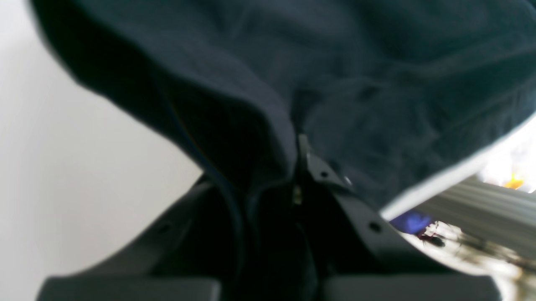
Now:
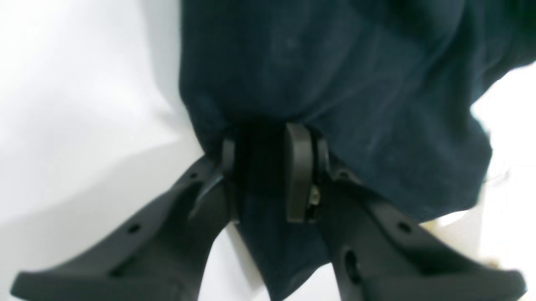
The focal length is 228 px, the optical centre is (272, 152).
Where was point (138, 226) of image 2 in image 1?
on the gripper
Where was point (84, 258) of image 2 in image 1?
on the gripper
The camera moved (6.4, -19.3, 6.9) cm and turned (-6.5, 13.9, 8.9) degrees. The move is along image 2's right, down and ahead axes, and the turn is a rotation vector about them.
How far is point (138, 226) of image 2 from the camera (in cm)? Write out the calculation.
Match in image 1: it moves with the camera, so can't triangulate
Depth ≈ 6.1 cm
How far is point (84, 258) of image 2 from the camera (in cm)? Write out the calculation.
Match in image 1: it moves with the camera, so can't triangulate
Depth ≈ 5.0 cm
